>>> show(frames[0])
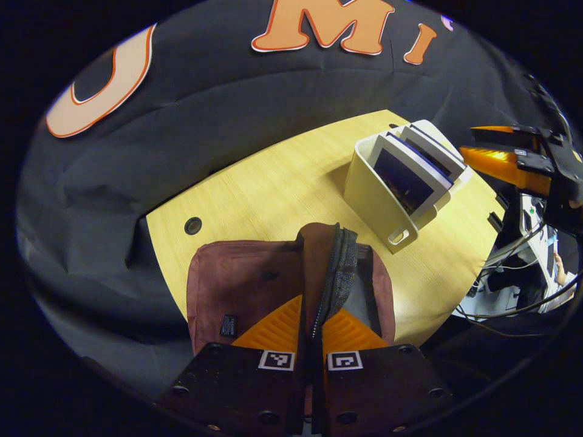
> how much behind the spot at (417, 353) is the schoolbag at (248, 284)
308 mm.
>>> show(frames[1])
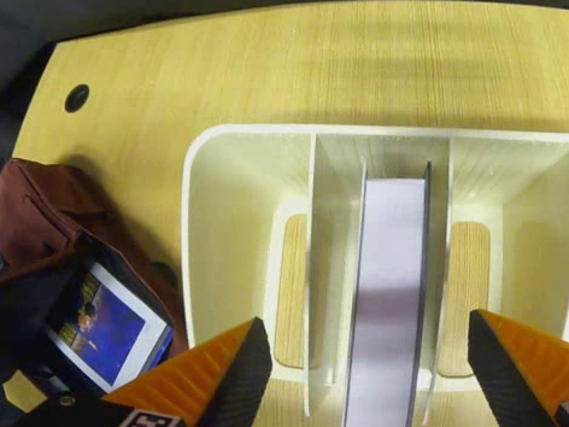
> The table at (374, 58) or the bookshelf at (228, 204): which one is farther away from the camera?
The table.
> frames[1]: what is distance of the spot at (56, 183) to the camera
423 mm.
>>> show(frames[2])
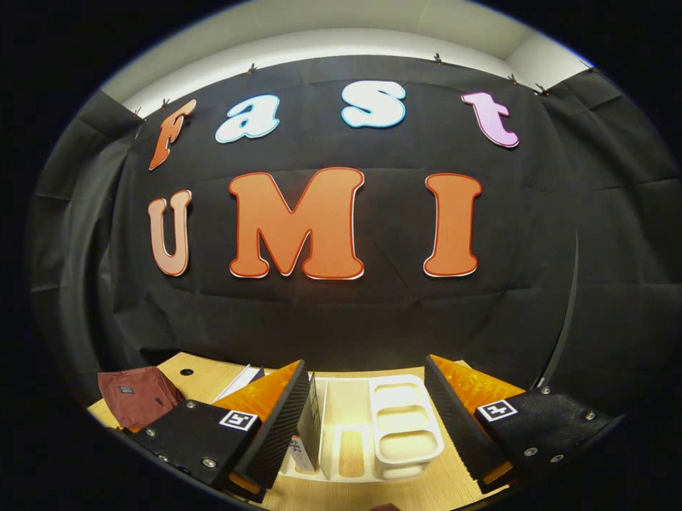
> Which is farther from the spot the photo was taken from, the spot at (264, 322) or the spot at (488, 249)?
The spot at (264, 322).
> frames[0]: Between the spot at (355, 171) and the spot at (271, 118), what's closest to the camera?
The spot at (355, 171).
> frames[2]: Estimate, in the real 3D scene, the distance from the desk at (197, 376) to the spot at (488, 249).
994 mm.
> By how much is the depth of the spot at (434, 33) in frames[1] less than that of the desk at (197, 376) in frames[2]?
155 mm.
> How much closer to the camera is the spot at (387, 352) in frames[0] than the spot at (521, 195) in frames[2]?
422 mm.
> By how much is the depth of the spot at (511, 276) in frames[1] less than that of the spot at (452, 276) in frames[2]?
224 mm.
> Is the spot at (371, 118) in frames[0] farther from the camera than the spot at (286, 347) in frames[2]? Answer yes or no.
Yes.
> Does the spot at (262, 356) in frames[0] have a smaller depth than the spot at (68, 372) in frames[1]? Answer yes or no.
Yes.
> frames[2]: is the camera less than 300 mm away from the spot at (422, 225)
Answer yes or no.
No.
